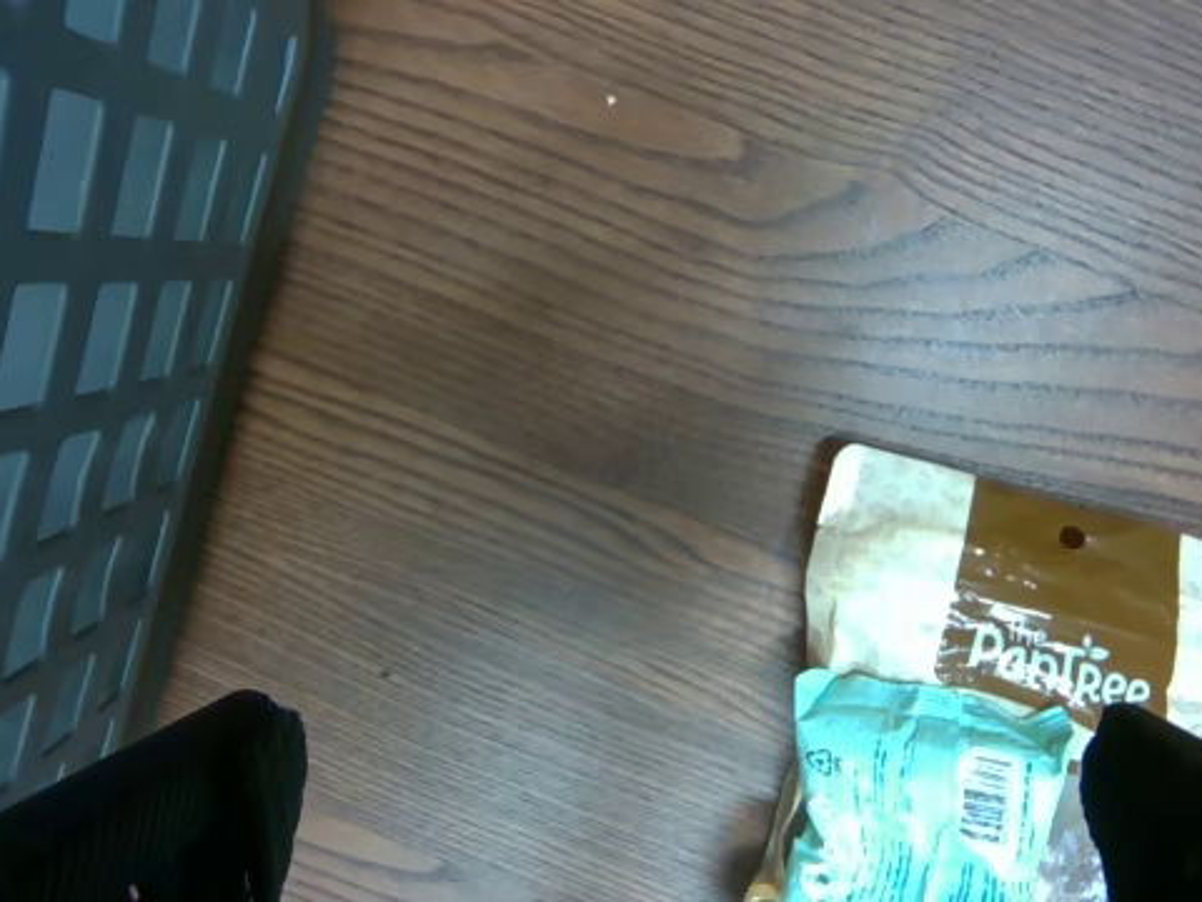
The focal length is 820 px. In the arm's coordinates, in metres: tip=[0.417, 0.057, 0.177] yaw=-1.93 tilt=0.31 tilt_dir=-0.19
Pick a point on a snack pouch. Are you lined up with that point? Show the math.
Snack pouch: at (992, 590)
Spot straight below the gripper: (707, 472)
Offset right in the image ≈ 0.087 m
Offset up in the image ≈ -0.028 m
Image right, in the arm's axes = (cos(yaw), sin(yaw)) = (cos(-1.93), sin(-1.93)) = (-0.352, -0.936)
Image up, in the arm's axes = (-sin(yaw), cos(yaw)) = (0.936, -0.352)
Move = offset right · image right + offset up · image up = 0.087 · (-0.352, -0.936) + (-0.028) · (0.936, -0.352) = (-0.057, -0.072) m
Target = tip + move = (0.417, 0.057) + (-0.057, -0.072) = (0.360, -0.015) m
Length of the move = √((-0.057)² + (-0.072)²) = 0.092 m
Lined up (within 0.02 m)? 0.092 ≥ 0.02, so no
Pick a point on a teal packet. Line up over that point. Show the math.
Teal packet: at (932, 772)
Spot straight below the gripper: (707, 472)
Offset right in the image ≈ 0.068 m
Offset up in the image ≈ -0.079 m
Image right, in the arm's axes = (cos(yaw), sin(yaw)) = (cos(-1.93), sin(-1.93)) = (-0.352, -0.936)
Image up, in the arm's axes = (-sin(yaw), cos(yaw)) = (0.936, -0.352)
Move = offset right · image right + offset up · image up = 0.068 · (-0.352, -0.936) + (-0.079) · (0.936, -0.352) = (-0.098, -0.036) m
Target = tip + move = (0.417, 0.057) + (-0.098, -0.036) = (0.319, 0.021) m
Length of the move = √((-0.098)² + (-0.036)²) = 0.104 m
Lined up before moving (within 0.02 m)? 0.104 ≥ 0.02, so no
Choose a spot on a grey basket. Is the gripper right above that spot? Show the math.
Grey basket: at (103, 121)
Spot straight below the gripper: (707, 472)
Offset right in the image ≈ -0.114 m
Offset up in the image ≈ 0.085 m
Image right, in the arm's axes = (cos(yaw), sin(yaw)) = (cos(-1.93), sin(-1.93)) = (-0.352, -0.936)
Image up, in the arm's axes = (-sin(yaw), cos(yaw)) = (0.936, -0.352)
Move = offset right · image right + offset up · image up = -0.114 · (-0.352, -0.936) + 0.085 · (0.936, -0.352) = (0.120, 0.077) m
Target = tip + move = (0.417, 0.057) + (0.120, 0.077) = (0.537, 0.134) m
Length of the move = √(0.120² + 0.077²) = 0.143 m
Lined up (within 0.02 m)? 0.143 ≥ 0.02, so no
